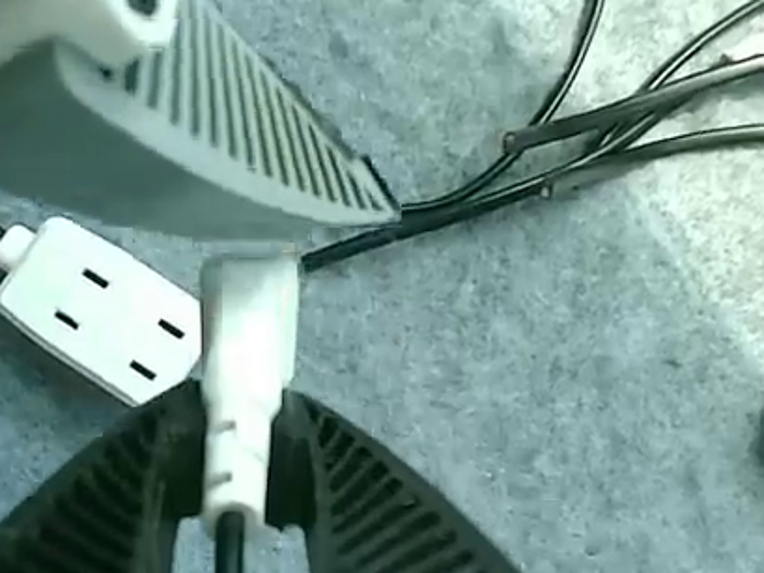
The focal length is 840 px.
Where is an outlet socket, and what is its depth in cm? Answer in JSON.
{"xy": [94, 303], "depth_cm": 20.1}
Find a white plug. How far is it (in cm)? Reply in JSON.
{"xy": [243, 353], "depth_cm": 12.3}
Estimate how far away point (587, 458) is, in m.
0.23
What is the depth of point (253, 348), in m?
0.12
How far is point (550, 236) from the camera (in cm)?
23.2
